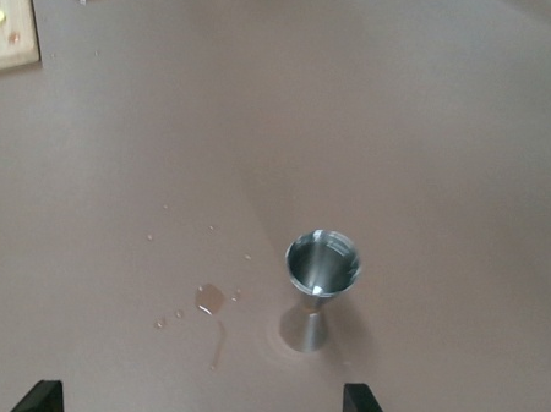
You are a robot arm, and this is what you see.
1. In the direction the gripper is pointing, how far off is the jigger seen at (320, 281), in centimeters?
20
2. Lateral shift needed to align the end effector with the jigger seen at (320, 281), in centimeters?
right by 7
